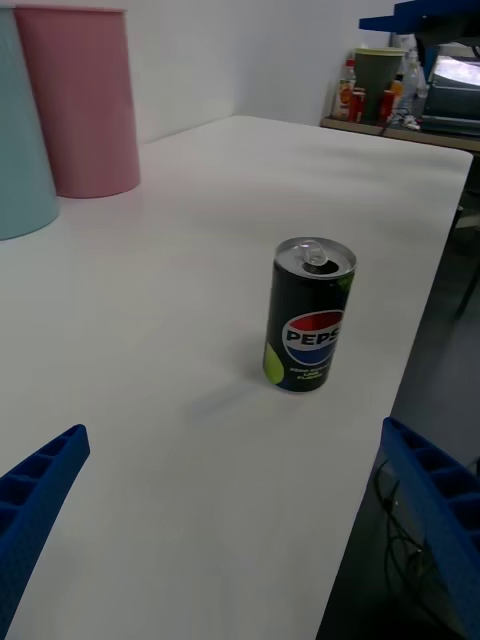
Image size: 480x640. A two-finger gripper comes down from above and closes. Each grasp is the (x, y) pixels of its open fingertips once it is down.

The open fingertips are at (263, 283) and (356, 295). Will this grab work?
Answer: Yes

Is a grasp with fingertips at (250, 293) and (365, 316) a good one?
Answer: Yes

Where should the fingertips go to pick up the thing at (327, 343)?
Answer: [[256, 286], [364, 302]]

